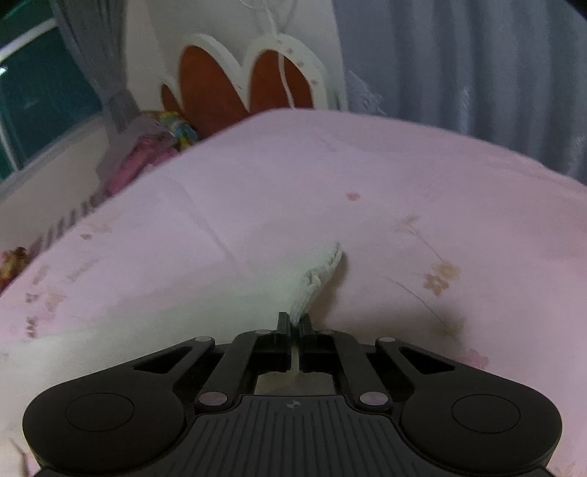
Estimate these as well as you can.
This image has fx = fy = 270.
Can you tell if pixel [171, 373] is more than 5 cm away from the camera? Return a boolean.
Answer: True
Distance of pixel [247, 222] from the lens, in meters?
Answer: Looks like 0.288 m.
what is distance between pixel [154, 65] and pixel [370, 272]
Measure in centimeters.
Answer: My estimate is 201.3 cm.
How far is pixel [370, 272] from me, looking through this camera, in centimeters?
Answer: Approximately 20.5 cm.
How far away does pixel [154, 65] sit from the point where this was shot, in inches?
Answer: Depth: 53.7 in.
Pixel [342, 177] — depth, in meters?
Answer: Somewhere near 0.310 m.
